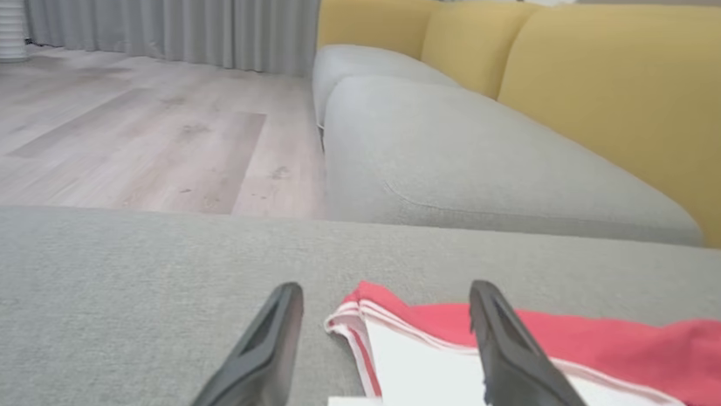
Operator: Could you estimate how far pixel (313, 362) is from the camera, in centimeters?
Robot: 21.5 centimeters
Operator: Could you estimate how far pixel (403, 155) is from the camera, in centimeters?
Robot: 70.0 centimeters
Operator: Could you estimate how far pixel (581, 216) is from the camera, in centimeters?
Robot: 58.9 centimeters
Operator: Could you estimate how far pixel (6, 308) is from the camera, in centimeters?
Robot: 23.4 centimeters
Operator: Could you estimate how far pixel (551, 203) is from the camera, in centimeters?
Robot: 59.6 centimeters
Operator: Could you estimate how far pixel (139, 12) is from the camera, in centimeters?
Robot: 320.8 centimeters
